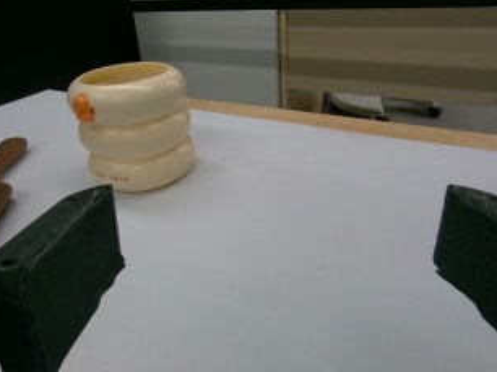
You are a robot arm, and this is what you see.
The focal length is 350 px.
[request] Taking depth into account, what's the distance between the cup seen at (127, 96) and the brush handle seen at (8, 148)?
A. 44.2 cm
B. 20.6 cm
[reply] B.
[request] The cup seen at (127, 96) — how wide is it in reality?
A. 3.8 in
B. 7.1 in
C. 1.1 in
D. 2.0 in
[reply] A.
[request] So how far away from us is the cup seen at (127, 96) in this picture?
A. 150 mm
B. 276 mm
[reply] B.
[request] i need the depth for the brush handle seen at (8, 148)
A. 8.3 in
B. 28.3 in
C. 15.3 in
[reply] C.
